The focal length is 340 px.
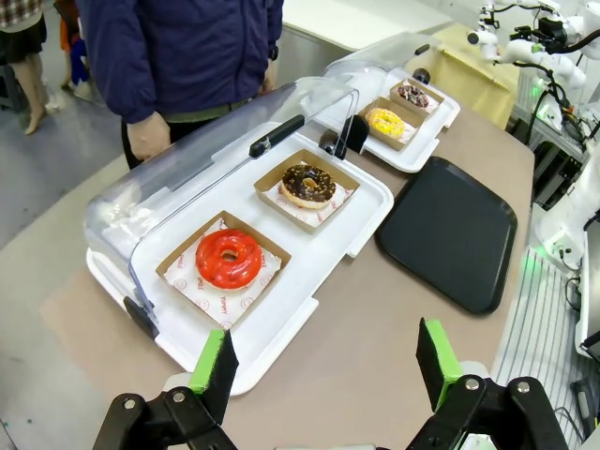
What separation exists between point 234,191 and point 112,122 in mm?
1977

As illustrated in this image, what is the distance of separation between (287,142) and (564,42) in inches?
32.87

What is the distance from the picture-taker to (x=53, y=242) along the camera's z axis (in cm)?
142.2

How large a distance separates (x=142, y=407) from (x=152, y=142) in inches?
26.71

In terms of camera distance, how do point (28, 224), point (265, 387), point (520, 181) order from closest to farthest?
point (265, 387) < point (520, 181) < point (28, 224)

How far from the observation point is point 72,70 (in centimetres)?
188.0

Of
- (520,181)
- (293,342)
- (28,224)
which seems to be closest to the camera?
(293,342)

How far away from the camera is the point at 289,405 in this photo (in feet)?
1.281

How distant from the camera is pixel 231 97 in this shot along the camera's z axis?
0.702 meters

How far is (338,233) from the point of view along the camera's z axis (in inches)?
22.17

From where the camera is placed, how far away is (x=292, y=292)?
1.590 ft

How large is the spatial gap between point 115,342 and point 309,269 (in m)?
0.303

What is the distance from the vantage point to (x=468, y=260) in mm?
585

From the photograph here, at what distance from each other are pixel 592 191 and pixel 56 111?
310.0cm

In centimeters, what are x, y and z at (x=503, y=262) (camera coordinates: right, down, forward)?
(40.8, 6.4, 59.4)

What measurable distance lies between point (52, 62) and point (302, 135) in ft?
10.835

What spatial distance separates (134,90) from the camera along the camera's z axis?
54.0 centimetres

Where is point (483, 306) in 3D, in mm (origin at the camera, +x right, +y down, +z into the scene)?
(322, 133, 528)

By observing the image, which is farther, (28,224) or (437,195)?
(28,224)

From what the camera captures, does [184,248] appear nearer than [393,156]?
Yes

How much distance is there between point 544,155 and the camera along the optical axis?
1400mm

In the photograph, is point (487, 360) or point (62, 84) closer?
point (487, 360)

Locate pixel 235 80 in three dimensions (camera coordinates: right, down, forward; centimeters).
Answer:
(-14.0, -32.7, 68.4)
